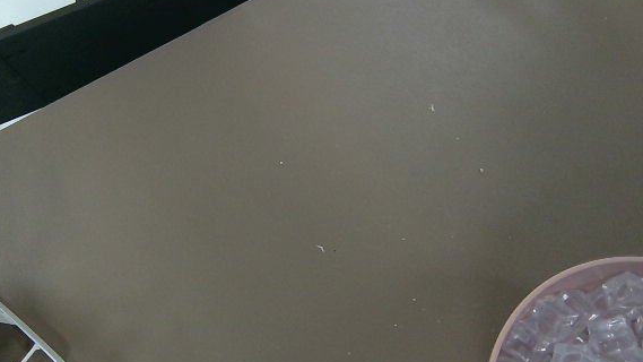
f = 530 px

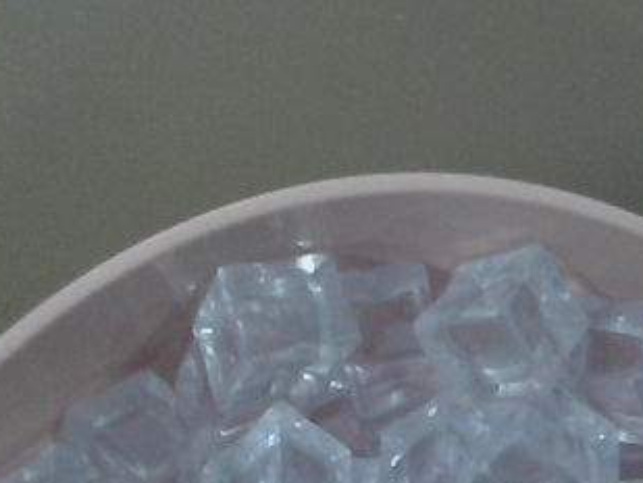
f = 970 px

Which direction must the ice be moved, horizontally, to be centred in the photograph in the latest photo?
left
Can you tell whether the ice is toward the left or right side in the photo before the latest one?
right
